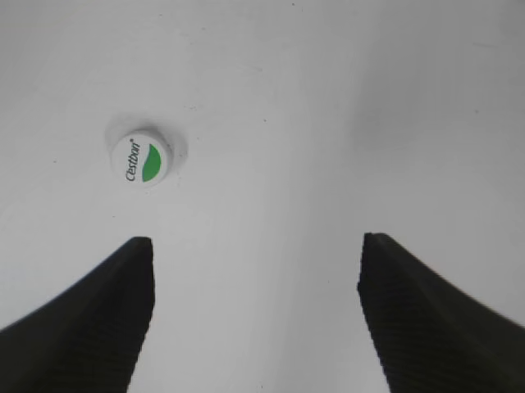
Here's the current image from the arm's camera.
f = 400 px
The approach depth from the fingertips to the white cap is about 10.3cm.
Lining my fingers up with the white cap takes a sideways move of 6.1cm left.
